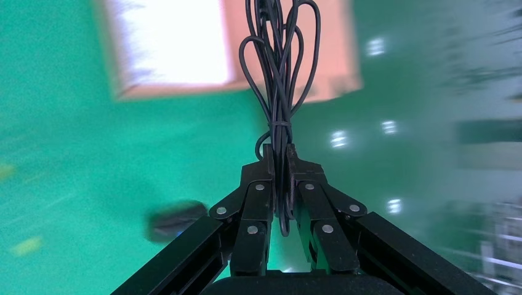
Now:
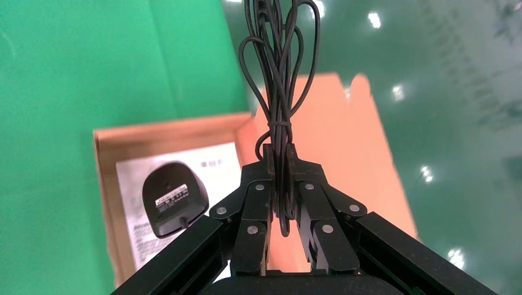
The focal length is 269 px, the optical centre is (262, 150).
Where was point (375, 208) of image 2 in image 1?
[327, 38]
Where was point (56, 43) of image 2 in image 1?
out of view
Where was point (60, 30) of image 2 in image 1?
out of view
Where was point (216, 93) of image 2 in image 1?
out of view
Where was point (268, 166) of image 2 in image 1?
on the gripper
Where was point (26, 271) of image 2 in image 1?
out of view
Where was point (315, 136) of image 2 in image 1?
out of view
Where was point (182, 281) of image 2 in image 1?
on the gripper
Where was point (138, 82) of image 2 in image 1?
out of view
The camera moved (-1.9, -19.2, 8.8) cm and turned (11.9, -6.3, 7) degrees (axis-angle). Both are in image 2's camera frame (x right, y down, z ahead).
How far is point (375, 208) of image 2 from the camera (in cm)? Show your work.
In image 1: (327, 38)
Lens distortion: small
Without the rotation = (327, 38) rotated by (-11.9, 6.3, -7) degrees = (343, 88)
Shift in y = 88 - 208 = -120 px
Pixels from centre = 88 - 150 = -62 px
Depth = (focal length * move down - pixels from centre * move ahead) / shift = (269 * (-19.2) - (-62) * 8.8) / (-120) = (-5164.8 - (-545.6)) / (-120) = -4619.2 / (-120) = 38.5 cm
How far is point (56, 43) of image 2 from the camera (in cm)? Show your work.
In image 1: out of view, so can't triangulate
Estimated depth: about 29.9 cm
